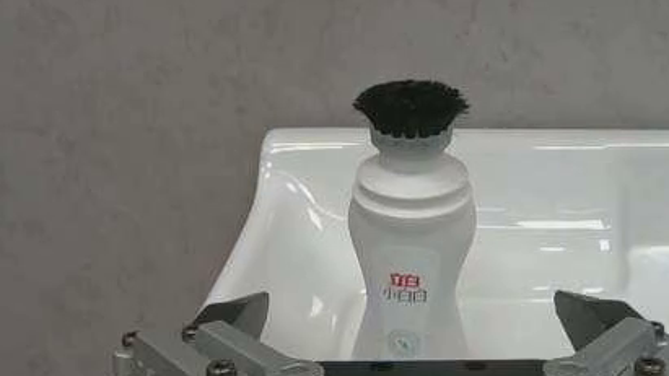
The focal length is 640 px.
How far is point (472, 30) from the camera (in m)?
0.38
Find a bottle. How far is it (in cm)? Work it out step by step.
Position in the image: (412, 210)
Edge pixels: (349, 219), (474, 219)
Size in the image = 474 - 349 = 125 px
Actual size ≈ 4.1 cm
Distance = focal length * actual size / size in the image = 640 * 4.1 / 125 = 21.0 cm
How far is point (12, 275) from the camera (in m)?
0.47
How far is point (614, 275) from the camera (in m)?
0.36
